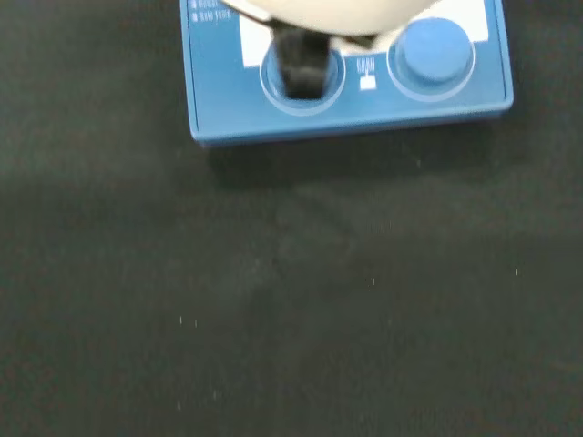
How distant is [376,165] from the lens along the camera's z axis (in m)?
0.342

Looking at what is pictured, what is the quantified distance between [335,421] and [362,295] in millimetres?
71

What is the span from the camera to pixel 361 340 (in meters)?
0.315

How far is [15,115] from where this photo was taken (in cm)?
35.7

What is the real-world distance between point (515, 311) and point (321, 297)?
11.0cm

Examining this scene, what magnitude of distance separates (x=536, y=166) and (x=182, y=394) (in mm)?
248

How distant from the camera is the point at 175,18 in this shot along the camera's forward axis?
371 millimetres

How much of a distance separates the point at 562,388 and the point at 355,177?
0.165 m

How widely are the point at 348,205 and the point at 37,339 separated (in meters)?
0.195

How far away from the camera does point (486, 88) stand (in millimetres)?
319

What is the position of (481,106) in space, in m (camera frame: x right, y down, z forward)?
(0.106, -0.064, 0.317)

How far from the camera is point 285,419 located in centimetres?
30.6

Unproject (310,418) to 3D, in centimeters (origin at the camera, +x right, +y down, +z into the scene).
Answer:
(0.9, 10.9, 30.7)

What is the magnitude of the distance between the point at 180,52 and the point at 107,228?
4.90 inches

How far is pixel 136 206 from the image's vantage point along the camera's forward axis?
1.111 ft

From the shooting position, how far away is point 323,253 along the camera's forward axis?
0.326 meters

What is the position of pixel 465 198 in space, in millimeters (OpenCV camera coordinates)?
(103, -12, 335)

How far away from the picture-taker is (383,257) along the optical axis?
32.6 cm
